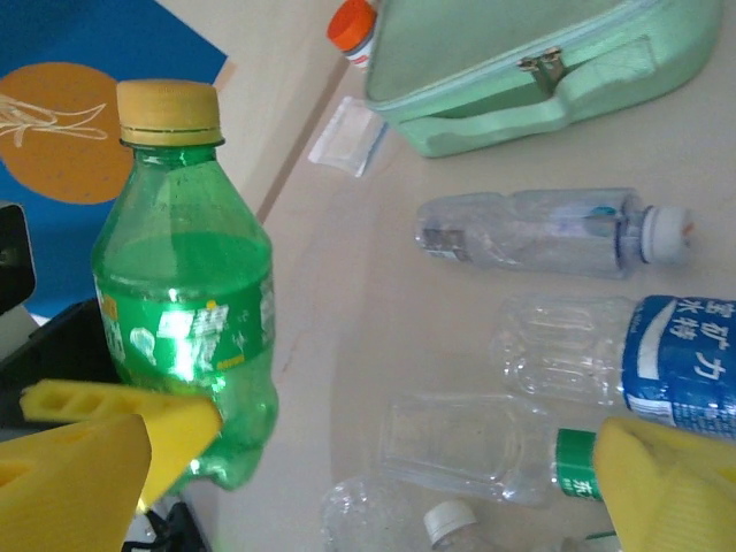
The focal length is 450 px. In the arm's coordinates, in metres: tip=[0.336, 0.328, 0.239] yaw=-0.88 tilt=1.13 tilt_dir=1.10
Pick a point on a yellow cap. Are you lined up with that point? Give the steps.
Yellow cap: at (162, 112)
Where the gripper would land if lowered vertically: (639, 494)
Gap right in the picture ≈ -0.043 m
Gap up in the picture ≈ 0.090 m
Picture right, in the arm's axes = (cos(yaw), sin(yaw)) = (cos(-0.88), sin(-0.88)) = (0.637, -0.771)
Picture up, in the arm's axes = (-sin(yaw), cos(yaw)) = (0.771, 0.637)
Move = gap right × picture right + gap up × picture up = -0.043 × (0.637, -0.771) + 0.090 × (0.771, 0.637) = (0.042, 0.090) m
Goal = tip + move = (0.336, 0.328) + (0.042, 0.090) = (0.378, 0.418) m
Distance to move = √(0.042² + 0.090²) = 0.099 m
Lined up (within 0.02 m)? 0.099 ≥ 0.02, so no
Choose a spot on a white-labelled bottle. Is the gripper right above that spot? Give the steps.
White-labelled bottle: at (589, 232)
Where the gripper would land if lowered vertically: (639, 494)
Gap right in the picture ≈ 0.021 m, after correcting for the viewing angle (in raw pixels, the point is left of the landing spot)
Gap up in the picture ≈ 0.135 m
Picture right, in the arm's axes = (cos(yaw), sin(yaw)) = (cos(-0.88), sin(-0.88)) = (0.637, -0.771)
Picture up, in the arm's axes = (-sin(yaw), cos(yaw)) = (0.771, 0.637)
Move = gap right × picture right + gap up × picture up = 0.021 × (0.637, -0.771) + 0.135 × (0.771, 0.637) = (0.117, 0.070) m
Goal = tip + move = (0.336, 0.328) + (0.117, 0.070) = (0.453, 0.398) m
Distance to move = √(0.117² + 0.070²) = 0.136 m
Lined up (within 0.02 m)? 0.136 ≥ 0.02, so no
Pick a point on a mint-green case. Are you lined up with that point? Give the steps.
Mint-green case: at (468, 75)
Where the gripper would land if lowered vertically: (639, 494)
Gap right in the picture ≈ -0.020 m
Gap up in the picture ≈ 0.268 m
Picture right, in the arm's axes = (cos(yaw), sin(yaw)) = (cos(-0.88), sin(-0.88)) = (0.637, -0.771)
Picture up, in the arm's axes = (-sin(yaw), cos(yaw)) = (0.771, 0.637)
Move = gap right × picture right + gap up × picture up = -0.020 × (0.637, -0.771) + 0.268 × (0.771, 0.637) = (0.194, 0.186) m
Goal = tip + move = (0.336, 0.328) + (0.194, 0.186) = (0.530, 0.514) m
Distance to move = √(0.194² + 0.186²) = 0.269 m
Lined up (within 0.02 m)? 0.269 ≥ 0.02, so no
